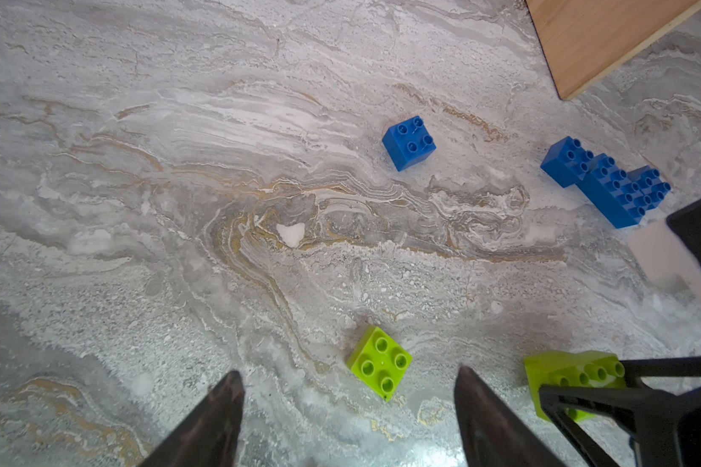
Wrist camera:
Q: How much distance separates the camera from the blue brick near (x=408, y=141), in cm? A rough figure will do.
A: about 24 centimetres
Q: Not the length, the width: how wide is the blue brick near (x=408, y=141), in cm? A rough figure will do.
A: about 4 centimetres
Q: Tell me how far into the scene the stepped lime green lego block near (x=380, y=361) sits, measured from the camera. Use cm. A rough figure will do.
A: about 19 centimetres
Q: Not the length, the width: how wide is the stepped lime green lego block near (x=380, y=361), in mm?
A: about 36 millimetres
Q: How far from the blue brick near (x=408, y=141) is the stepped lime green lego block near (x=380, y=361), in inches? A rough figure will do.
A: about 6 inches
